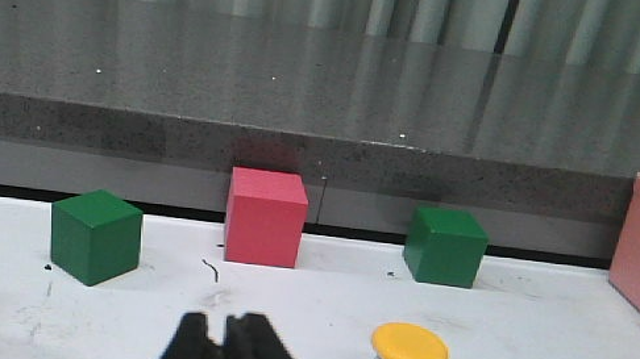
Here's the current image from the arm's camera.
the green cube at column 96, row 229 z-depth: 44.5cm.
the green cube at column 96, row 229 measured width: 6.3cm.
